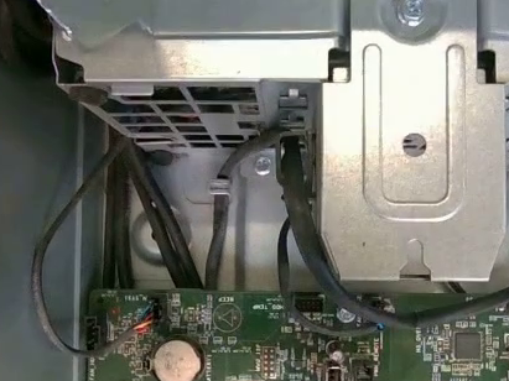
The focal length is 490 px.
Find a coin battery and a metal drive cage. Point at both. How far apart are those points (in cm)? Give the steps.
Coin battery: at (178, 364), depth ≈ 20.3 cm
Metal drive cage: at (410, 123), depth ≈ 12.9 cm
Difference across the image ≈ 11.2 cm
Depth difference = 20.3 − 12.9 = 7.4 cm
Straight-line distance = √(difference across the image² + depth difference²) = √(11.2² + 7.4²) = 13.4 cm
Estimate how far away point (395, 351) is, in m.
0.208
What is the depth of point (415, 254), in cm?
12.8
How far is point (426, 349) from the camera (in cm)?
20.8
